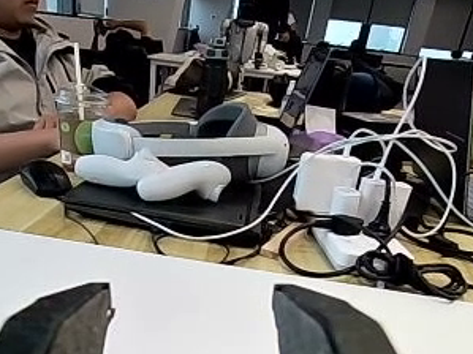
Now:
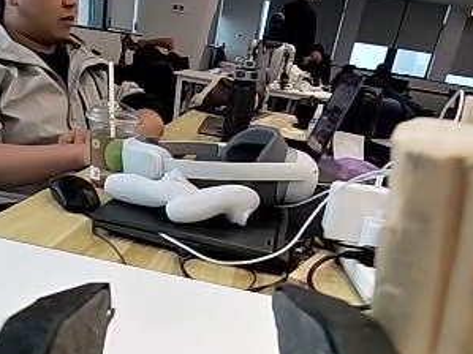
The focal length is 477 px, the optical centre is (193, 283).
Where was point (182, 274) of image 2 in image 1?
[155, 251]
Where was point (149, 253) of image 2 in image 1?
[122, 233]
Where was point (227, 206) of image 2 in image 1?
[198, 182]
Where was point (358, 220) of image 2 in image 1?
[328, 190]
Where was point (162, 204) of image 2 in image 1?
[133, 184]
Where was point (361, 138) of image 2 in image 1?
[332, 111]
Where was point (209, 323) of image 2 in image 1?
[183, 297]
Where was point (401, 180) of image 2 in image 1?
moved
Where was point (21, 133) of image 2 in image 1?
out of view
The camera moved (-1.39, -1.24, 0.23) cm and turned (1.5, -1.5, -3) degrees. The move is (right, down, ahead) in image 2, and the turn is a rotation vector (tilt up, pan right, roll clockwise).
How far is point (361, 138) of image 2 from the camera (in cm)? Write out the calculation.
In image 1: (332, 111)
Lens distortion: small
Without the rotation = (332, 111) rotated by (-1.5, 1.5, 3) degrees = (353, 131)
Parallax in x = 353 − 361 = -8 px, too small to triangulate
Depth ≈ 110.7 cm
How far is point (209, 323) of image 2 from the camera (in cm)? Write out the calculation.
In image 1: (183, 297)
Lens distortion: small
Without the rotation = (183, 297) rotated by (-1.5, 1.5, 3) degrees = (194, 309)
Parallax in x = 194 − 209 = -15 px
Pixels from centre = 194 − 193 = 1 px
Depth = (focal length × move right − pixels from centre × move ahead) ÷ parallax = (477 × (-1.39) − 1 × 0.23) ÷ (-15) = (-663.03 − 0.23) ÷ (-15) = -663.26 ÷ (-15) = 44.2 cm
